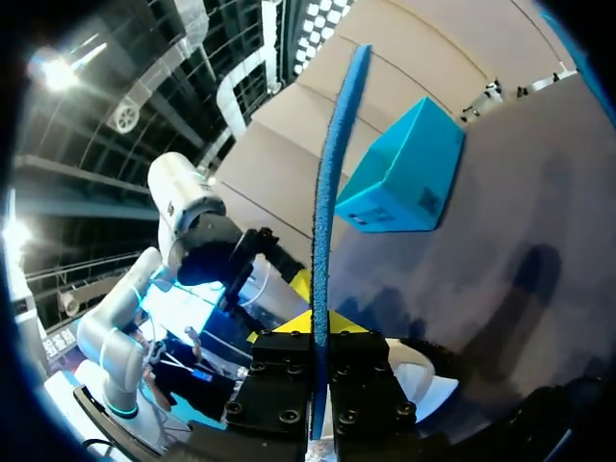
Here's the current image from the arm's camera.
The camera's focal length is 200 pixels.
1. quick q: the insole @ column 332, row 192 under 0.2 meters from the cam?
yes
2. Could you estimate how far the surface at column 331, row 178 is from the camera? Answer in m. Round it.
approx. 0.07 meters
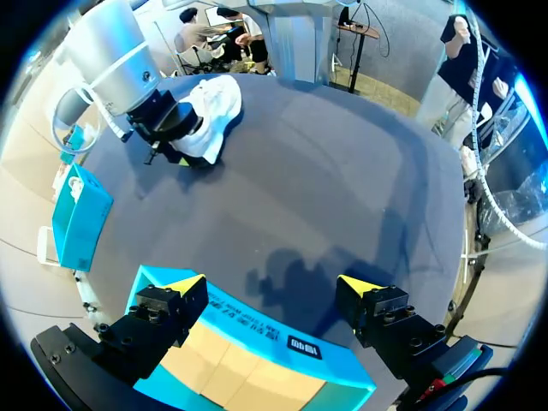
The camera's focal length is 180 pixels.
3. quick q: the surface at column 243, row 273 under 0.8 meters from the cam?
yes
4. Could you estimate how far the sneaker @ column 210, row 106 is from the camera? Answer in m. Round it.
approx. 0.35 meters
